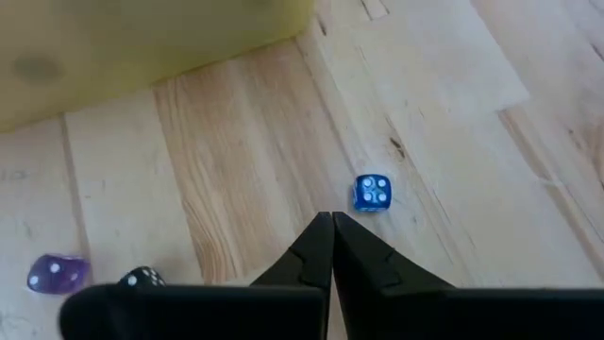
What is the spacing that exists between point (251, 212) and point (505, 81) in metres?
0.140

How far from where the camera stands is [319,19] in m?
0.164

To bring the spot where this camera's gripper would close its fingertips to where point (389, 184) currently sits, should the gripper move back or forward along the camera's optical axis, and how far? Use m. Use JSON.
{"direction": "forward", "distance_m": 0.018}

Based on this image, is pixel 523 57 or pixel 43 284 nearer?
pixel 43 284

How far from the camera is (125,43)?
0.124 meters

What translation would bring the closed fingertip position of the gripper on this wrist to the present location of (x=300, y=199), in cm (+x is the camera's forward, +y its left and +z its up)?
(2.8, 1.2, 0.6)

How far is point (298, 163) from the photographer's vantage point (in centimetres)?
14.2

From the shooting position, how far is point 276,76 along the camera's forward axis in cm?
15.5

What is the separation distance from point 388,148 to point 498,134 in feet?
0.175

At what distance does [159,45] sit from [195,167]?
55 millimetres

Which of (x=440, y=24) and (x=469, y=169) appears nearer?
(x=469, y=169)

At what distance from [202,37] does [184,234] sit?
0.088 m

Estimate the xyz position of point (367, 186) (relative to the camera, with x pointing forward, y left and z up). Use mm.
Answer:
(126, -26, -6)

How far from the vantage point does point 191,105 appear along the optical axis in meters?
0.151

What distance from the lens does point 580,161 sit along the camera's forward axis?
0.461 ft

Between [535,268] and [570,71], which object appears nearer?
[535,268]

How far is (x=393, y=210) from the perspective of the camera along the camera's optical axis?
0.136 meters

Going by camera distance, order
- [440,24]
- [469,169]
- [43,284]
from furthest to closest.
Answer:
[440,24]
[469,169]
[43,284]

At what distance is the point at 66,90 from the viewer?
0.447 ft

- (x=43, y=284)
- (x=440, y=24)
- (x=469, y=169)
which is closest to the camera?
(x=43, y=284)

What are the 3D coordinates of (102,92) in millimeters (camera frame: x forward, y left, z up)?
(146, 96, 38)

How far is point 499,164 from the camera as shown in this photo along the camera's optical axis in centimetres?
14.1

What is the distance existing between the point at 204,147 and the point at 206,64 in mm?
45

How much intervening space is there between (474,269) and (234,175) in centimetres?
11.1

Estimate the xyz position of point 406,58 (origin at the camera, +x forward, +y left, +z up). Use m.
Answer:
(0.157, -0.053, 0.058)

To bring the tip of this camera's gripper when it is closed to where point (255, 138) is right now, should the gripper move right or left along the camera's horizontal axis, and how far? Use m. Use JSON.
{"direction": "left", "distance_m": 0.033}

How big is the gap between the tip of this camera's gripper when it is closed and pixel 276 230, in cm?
3.4
